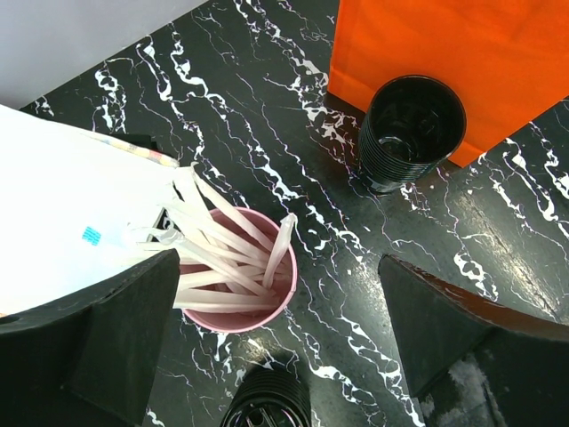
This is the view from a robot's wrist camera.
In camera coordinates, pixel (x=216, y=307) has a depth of 304 mm.
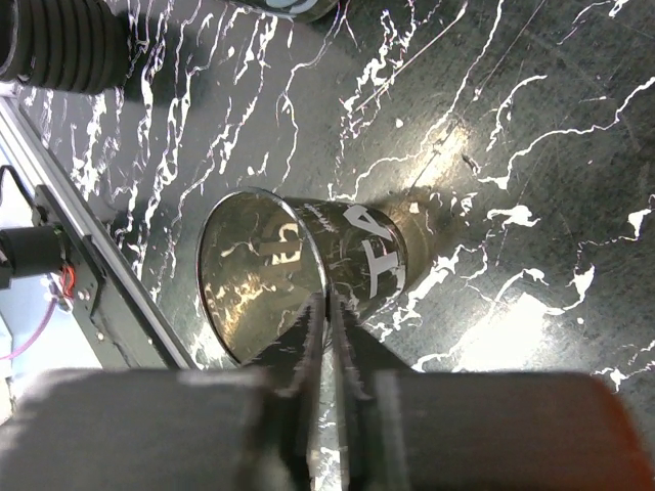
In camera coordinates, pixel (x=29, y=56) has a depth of 327 mm.
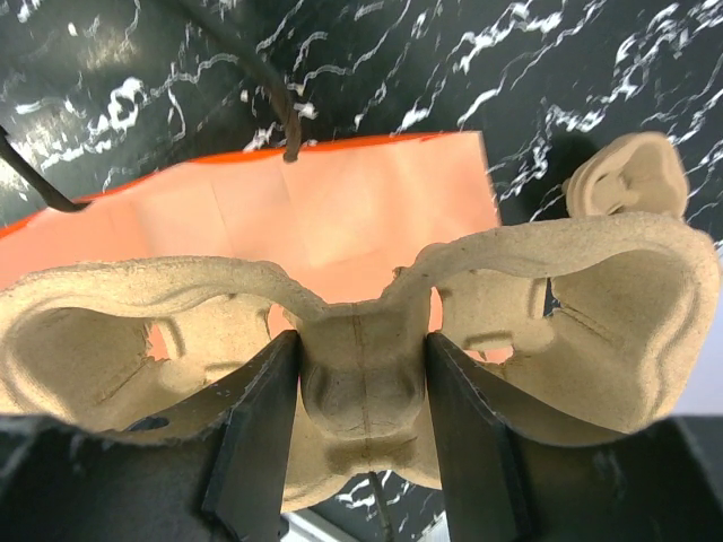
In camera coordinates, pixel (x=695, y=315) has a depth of 130 mm.
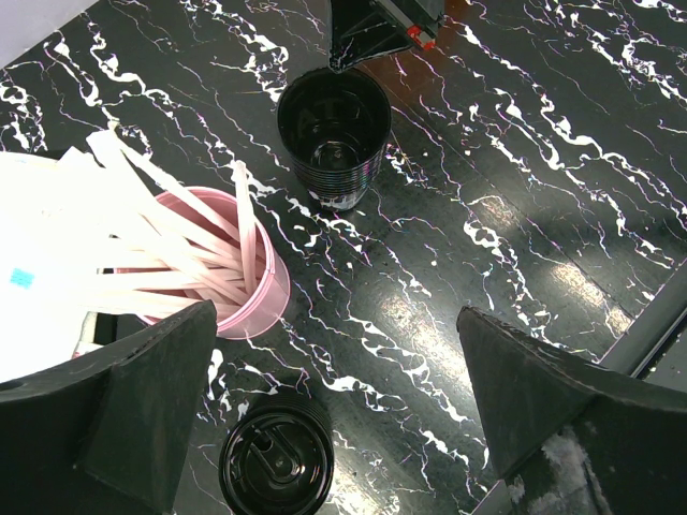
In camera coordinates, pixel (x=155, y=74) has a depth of 485 mm.
